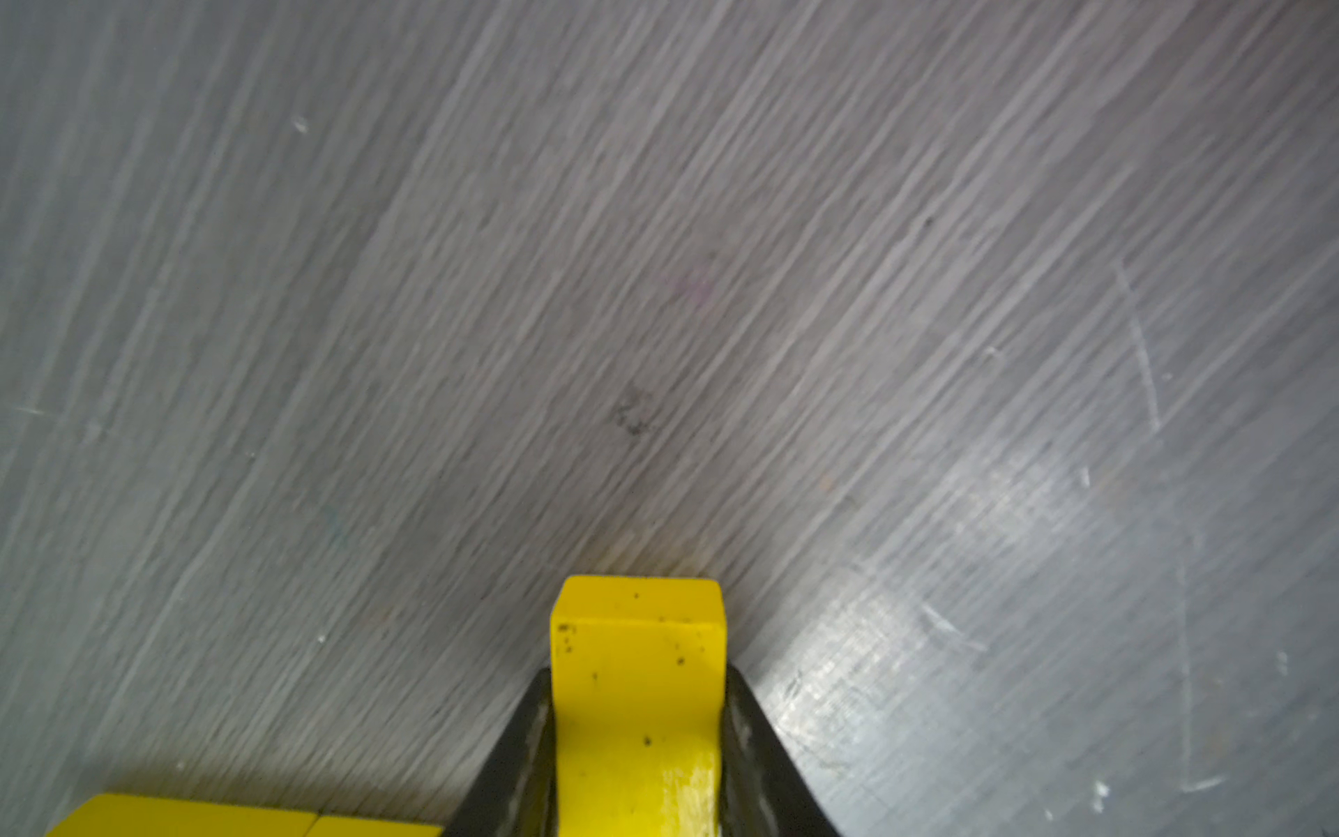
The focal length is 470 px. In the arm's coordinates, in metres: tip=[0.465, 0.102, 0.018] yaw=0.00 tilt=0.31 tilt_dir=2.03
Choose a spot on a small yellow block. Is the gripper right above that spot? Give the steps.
Small yellow block: at (634, 632)
Going straight down, the gripper lands at: (652, 688)
Gap right in the picture ≈ -0.001 m
Gap up in the picture ≈ 0.020 m
Picture right, in the arm's axes = (cos(yaw), sin(yaw)) = (cos(0.00), sin(0.00)) = (1.000, 0.000)
Picture up, in the arm's axes = (-sin(yaw), cos(yaw)) = (0.000, 1.000)
Move = gap right × picture right + gap up × picture up = -0.001 × (1.000, 0.000) + 0.020 × (0.000, 1.000) = (-0.001, 0.020) m
Target = tip + move = (0.465, 0.102) + (-0.001, 0.020) = (0.464, 0.122) m
Distance to move = √((-0.001)² + 0.020²) = 0.02002 m
Lined up (within 0.02 m)? 0.02002 ≥ 0.02, so no
